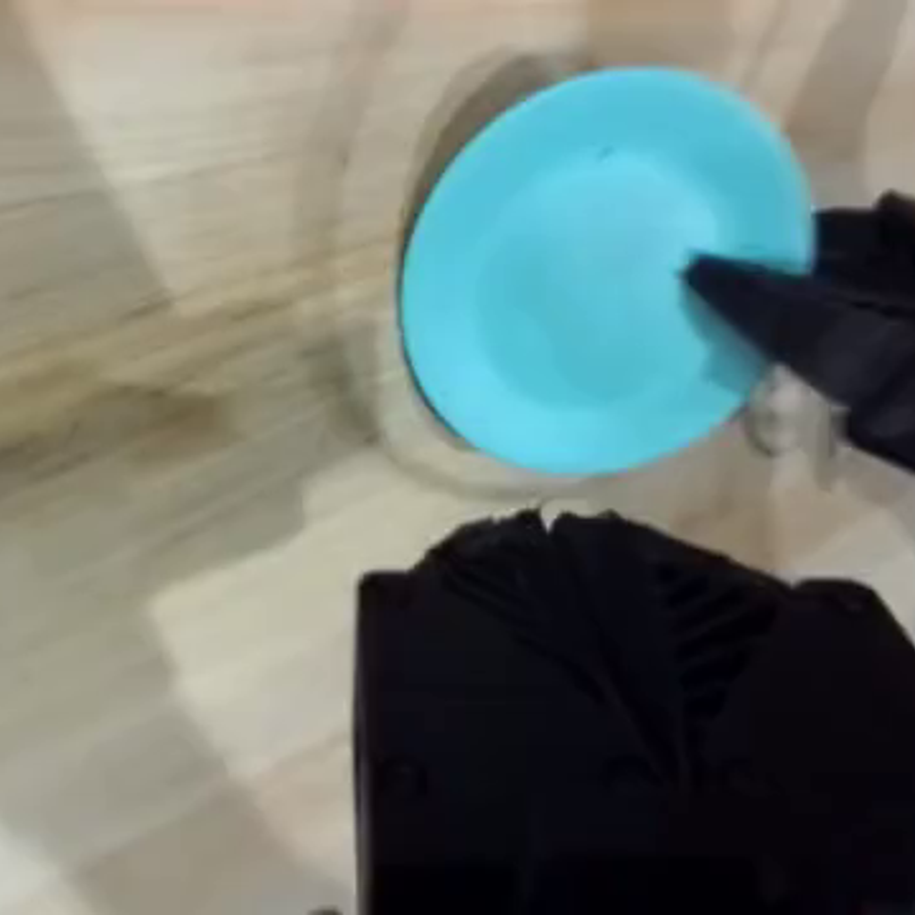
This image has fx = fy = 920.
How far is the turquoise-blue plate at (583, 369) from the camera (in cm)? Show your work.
True span: about 11.8 cm
Edge pixels: (514, 463), (688, 76)
Apparent span = sqrt((688 - 514)^2 + (463 - 76)^2) = 424 px
Distance from the camera = focal length * true span / apparent span = 920 * 11.8 / 424 = 25.6 cm
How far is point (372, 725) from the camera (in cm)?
13.6
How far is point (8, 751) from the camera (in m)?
0.247
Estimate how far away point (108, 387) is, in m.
0.223
